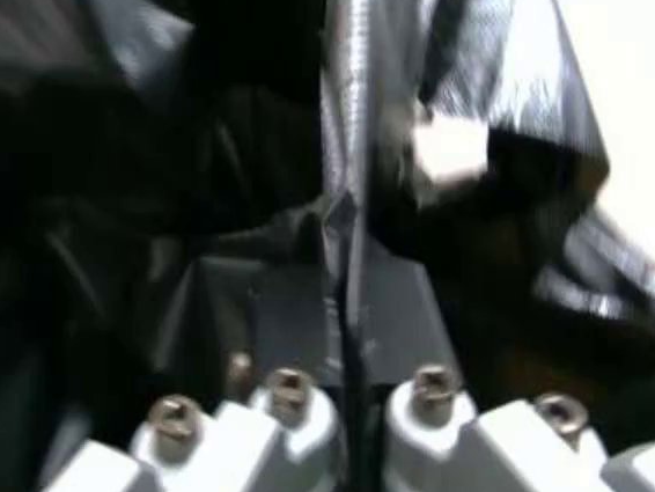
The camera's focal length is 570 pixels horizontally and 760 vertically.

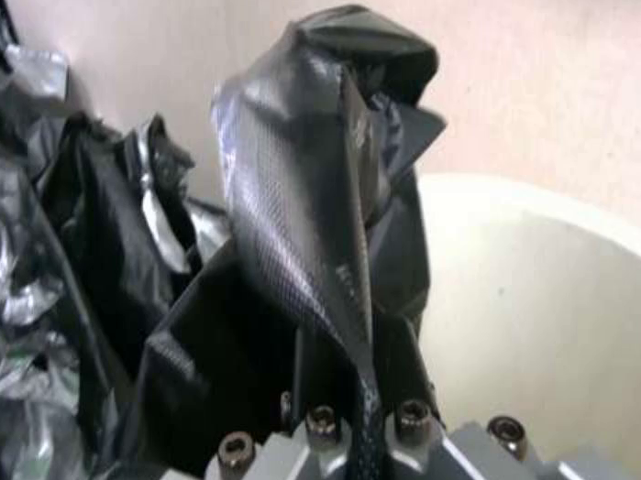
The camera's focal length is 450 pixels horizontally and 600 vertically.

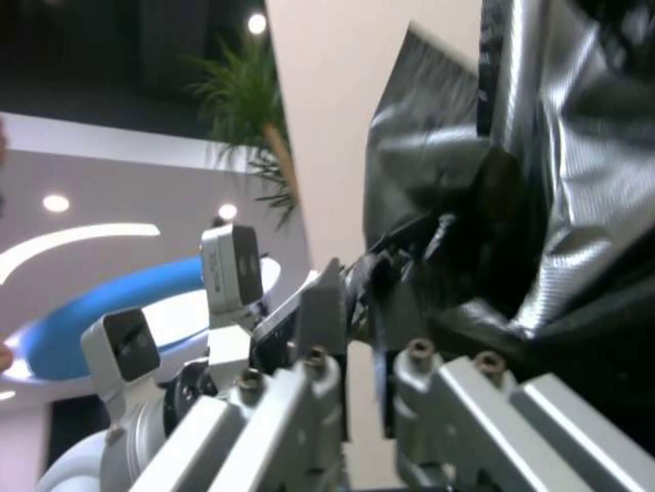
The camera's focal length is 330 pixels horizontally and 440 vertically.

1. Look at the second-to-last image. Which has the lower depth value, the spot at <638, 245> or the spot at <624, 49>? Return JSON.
{"estimate": "spot at <638, 245>"}
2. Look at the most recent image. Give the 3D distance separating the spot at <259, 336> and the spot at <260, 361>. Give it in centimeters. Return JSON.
{"estimate_cm": 1.2}
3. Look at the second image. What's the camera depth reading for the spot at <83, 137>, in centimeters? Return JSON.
{"estimate_cm": 40.2}
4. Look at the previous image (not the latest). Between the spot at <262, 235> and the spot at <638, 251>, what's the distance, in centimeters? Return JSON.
{"estimate_cm": 17.1}
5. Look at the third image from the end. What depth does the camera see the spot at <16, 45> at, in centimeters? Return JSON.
{"estimate_cm": 12.7}
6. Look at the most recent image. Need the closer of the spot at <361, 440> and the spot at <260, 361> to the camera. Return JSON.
{"estimate": "spot at <260, 361>"}
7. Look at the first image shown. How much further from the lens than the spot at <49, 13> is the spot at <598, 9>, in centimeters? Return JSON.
{"estimate_cm": 60.0}
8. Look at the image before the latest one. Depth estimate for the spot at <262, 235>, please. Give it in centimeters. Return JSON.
{"estimate_cm": 11.4}
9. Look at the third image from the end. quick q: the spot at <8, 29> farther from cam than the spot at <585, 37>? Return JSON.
{"estimate": false}
